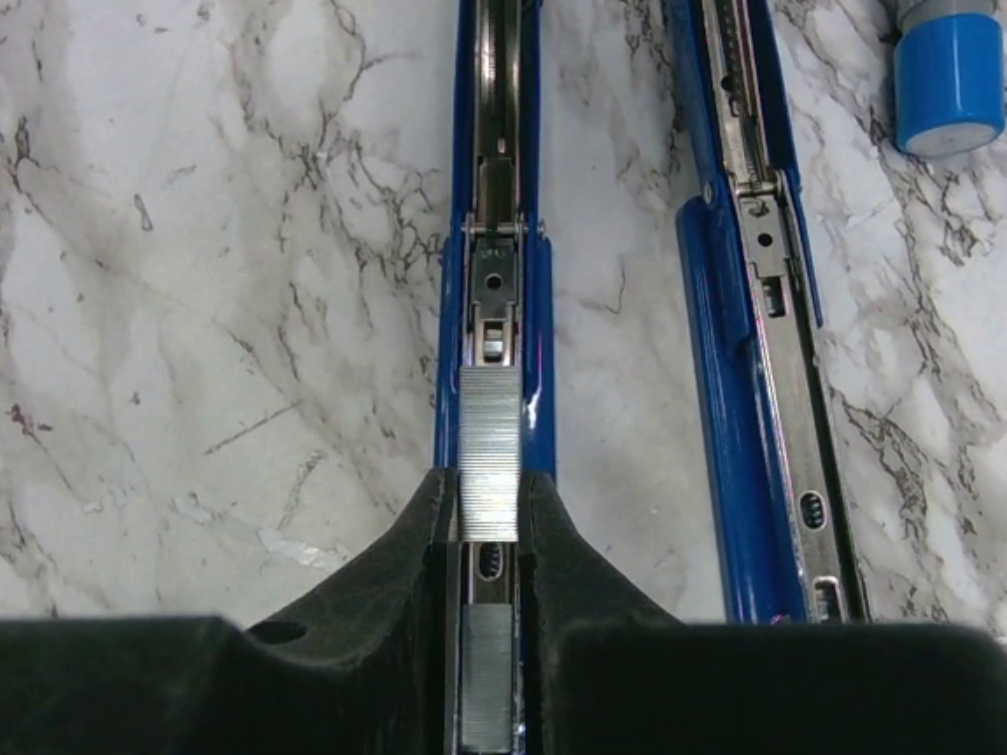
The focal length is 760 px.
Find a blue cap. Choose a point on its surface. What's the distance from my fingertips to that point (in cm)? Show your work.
Where the fingertips would meet: at (497, 486), depth ≈ 14.9 cm
Blue cap: at (950, 51), depth ≈ 20.7 cm
Forward = object depth − fingertip depth = 20.7 − 14.9 = 5.8 cm
Right of the fingertips ≈ 12.2 cm
Down from the fingertips ≈ -11.2 cm
Total distance = √(forward² + right² + down²) = √(5.8² + 12.2² + (-11.2)²) = 17.5 cm
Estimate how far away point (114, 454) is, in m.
0.221
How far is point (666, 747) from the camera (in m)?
0.031
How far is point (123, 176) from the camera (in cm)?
23.4
